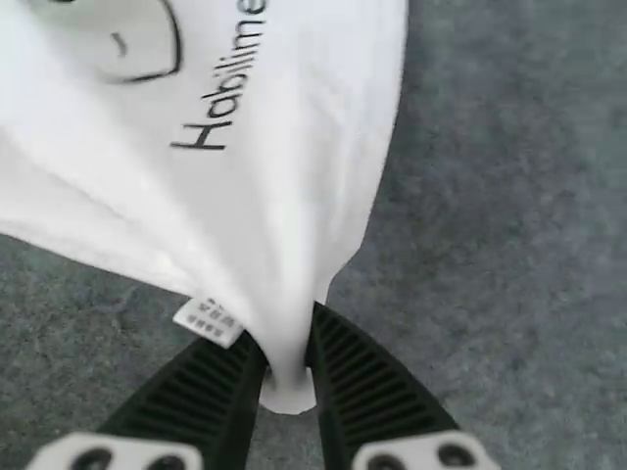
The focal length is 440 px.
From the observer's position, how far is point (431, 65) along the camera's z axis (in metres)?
0.24

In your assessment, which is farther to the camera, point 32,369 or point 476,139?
point 476,139

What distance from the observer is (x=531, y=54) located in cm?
25.7

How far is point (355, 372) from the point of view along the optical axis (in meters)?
0.10

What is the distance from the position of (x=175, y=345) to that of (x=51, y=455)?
0.18 m

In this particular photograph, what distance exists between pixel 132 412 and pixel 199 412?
0.01m

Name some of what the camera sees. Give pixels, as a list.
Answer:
- white shirt (197,117)

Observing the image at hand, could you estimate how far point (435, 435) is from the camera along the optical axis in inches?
3.07

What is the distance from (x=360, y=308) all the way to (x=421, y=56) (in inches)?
5.78

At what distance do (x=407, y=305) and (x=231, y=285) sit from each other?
17.2 cm

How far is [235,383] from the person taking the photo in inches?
3.82

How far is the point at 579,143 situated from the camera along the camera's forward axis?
0.915 feet

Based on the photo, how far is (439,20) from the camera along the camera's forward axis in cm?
24.0

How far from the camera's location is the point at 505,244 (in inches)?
11.04

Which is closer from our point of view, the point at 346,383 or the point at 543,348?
the point at 346,383

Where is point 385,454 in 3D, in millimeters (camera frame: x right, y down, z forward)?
(10, 37, 74)

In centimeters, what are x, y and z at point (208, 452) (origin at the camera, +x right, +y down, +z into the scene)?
(-2.0, 3.8, 7.8)

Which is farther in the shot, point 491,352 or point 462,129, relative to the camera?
point 491,352
